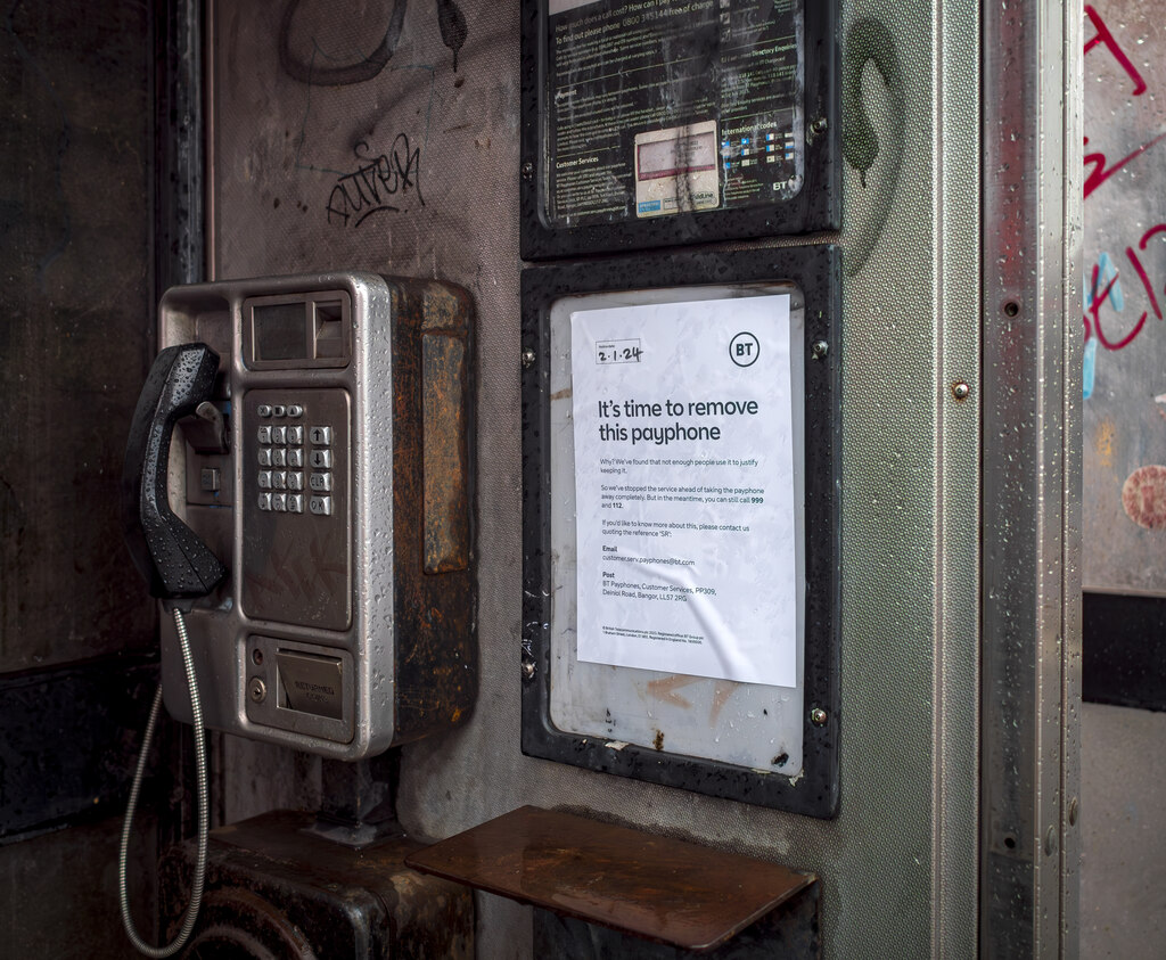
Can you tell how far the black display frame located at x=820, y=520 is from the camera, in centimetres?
124.8 centimetres

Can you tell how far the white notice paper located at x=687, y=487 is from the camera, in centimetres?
131.2 centimetres

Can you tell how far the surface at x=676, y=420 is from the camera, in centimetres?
131.8 centimetres

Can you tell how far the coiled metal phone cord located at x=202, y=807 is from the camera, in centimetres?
145.0 centimetres

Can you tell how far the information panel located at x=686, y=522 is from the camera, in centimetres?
131.4 centimetres

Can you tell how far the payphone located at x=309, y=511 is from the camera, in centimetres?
138.3 centimetres

